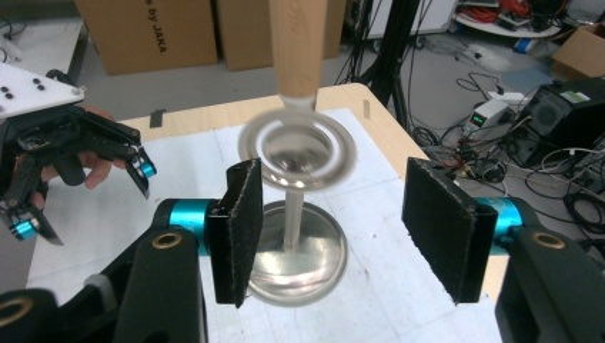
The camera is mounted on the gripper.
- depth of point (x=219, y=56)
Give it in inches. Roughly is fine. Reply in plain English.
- Point (x=219, y=56) appears at a camera distance of 78 in.
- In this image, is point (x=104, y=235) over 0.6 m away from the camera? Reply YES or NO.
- NO
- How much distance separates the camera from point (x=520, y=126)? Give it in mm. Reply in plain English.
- The camera sees point (x=520, y=126) at a depth of 1412 mm.
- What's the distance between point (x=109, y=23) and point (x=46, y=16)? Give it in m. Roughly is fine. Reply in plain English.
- The estimated distance from point (x=46, y=16) to point (x=109, y=23) is 0.88 m.
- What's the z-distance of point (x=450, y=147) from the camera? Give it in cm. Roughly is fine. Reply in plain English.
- From the viewpoint of this photo, point (x=450, y=147) is 150 cm away.
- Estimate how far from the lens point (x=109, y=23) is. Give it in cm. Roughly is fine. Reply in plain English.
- Point (x=109, y=23) sits 159 cm from the camera.
